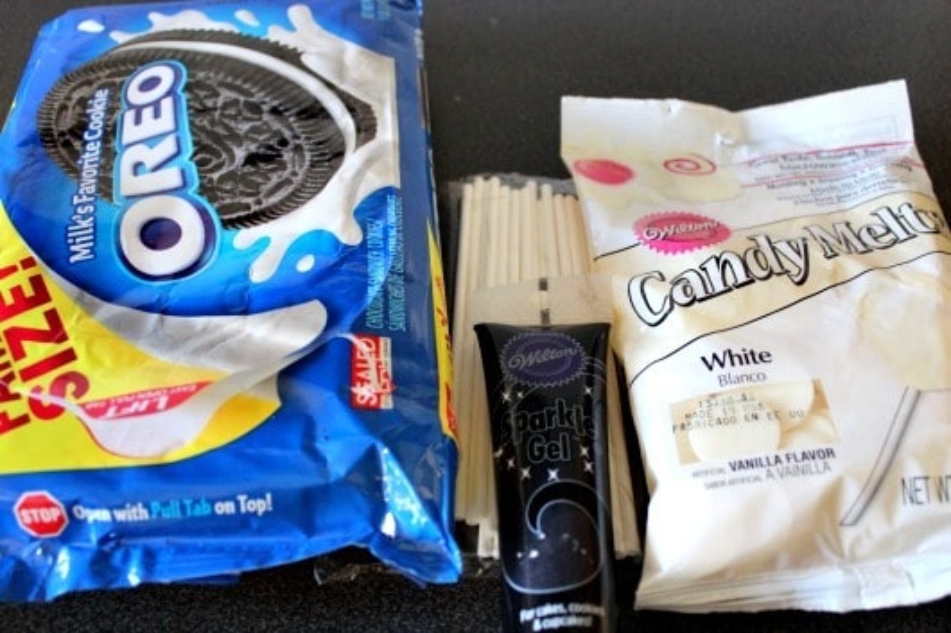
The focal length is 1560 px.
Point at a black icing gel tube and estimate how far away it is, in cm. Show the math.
Location: (551, 474)
Edges: (540, 327), (562, 632)
Size in pixels = sqrt((562 - 540)^2 + (632 - 327)^2) = 306 px
Physical size: about 11.2 cm
Distance = focal length * physical size / size in pixels = 1560 * 11.2 / 306 = 57.1 cm
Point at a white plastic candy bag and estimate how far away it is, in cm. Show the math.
Location: (777, 345)
Edges: (727, 112), (831, 610)
Size in pixels = sqrt((831 - 727)^2 + (610 - 112)^2) = 509 px
Physical size: about 19.5 cm
Distance = focal length * physical size / size in pixels = 1560 * 19.5 / 509 = 59.8 cm
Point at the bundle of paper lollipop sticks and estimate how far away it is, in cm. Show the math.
Location: (499, 259)
Edges: (496, 553), (506, 176)
Size in pixels = sqrt((506 - 496)^2 + (553 - 176)^2) = 377 px
Physical size: about 15.9 cm
Distance = focal length * physical size / size in pixels = 1560 * 15.9 / 377 = 65.8 cm
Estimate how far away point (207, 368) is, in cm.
57.2
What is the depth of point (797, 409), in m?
0.580
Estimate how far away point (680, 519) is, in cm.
56.4
